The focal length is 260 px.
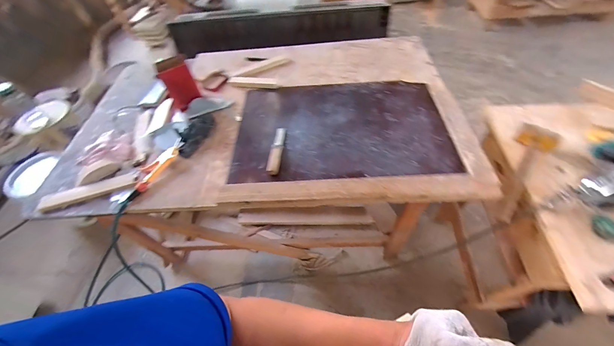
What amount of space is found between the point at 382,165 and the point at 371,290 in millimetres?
757

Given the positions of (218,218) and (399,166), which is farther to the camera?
(218,218)

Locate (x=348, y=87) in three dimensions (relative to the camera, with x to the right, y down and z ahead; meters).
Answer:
(0.156, -0.322, 0.976)

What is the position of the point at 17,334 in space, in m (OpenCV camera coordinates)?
(-0.156, 0.087, 0.140)

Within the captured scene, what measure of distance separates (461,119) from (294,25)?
1003 mm

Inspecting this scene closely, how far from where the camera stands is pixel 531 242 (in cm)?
70.9

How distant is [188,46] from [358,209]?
1.343 m

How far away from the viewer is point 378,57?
1040mm

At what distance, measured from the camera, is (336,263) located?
4.258ft

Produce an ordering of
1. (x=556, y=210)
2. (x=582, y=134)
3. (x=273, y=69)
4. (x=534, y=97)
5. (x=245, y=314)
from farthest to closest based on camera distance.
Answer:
(x=534, y=97)
(x=273, y=69)
(x=582, y=134)
(x=556, y=210)
(x=245, y=314)

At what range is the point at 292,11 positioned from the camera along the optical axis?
52.03 inches

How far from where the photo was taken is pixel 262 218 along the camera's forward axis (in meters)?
1.518

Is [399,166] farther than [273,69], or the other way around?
[273,69]

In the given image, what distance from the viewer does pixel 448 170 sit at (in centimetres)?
72.3

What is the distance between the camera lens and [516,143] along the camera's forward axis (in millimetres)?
792

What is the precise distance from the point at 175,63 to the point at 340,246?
1.087 meters

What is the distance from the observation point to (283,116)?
91.6 centimetres

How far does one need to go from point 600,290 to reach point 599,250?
122 mm

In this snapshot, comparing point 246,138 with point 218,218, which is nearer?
point 246,138

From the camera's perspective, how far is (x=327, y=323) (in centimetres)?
31.3

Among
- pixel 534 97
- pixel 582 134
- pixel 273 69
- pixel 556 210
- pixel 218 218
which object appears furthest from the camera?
pixel 534 97

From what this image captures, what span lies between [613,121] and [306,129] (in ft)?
3.029

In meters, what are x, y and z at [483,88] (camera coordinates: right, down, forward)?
(1.287, -0.617, 1.893)
